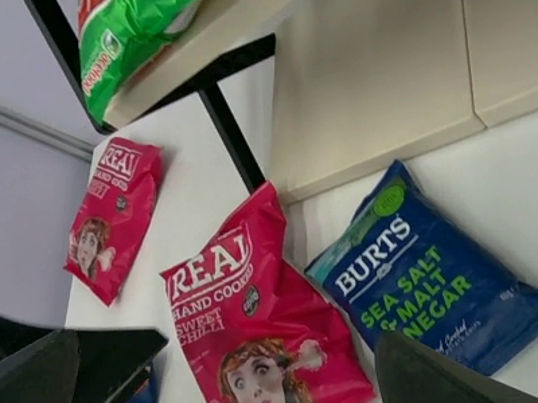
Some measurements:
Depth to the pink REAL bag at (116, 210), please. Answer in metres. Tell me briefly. 0.856 meters from the camera.
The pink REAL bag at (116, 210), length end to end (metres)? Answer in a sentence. I'd guess 0.245 meters.
